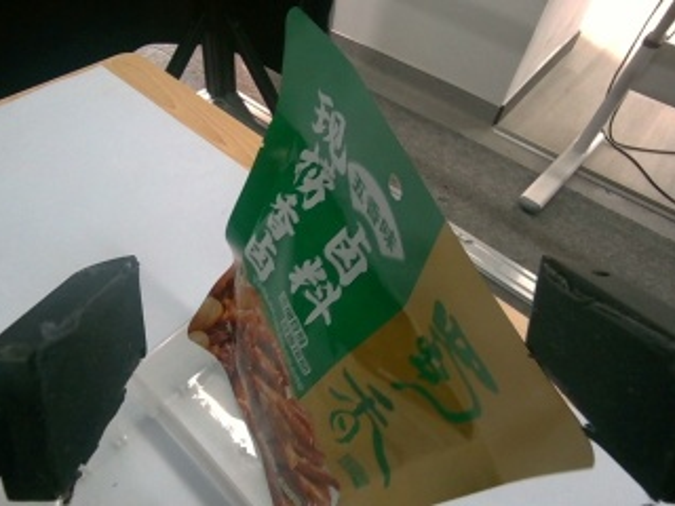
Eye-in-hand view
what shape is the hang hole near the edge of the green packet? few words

Small and round

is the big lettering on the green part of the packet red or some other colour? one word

White

What distance is the spot near 167,420 from the camera at?

~11.5 inches

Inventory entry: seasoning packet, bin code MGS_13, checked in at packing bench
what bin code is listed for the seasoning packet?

The bin code listed is MGS_13.

Estimate how far from the lens pixel 66,218 is.

~15.1 inches

How far is pixel 85,483 from where the picture was taken?

~10.3 inches

How far away from the viewer does pixel 610,49 sit?

~77.6 inches

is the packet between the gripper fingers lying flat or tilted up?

It's tilted up off the table rather than lying flat.

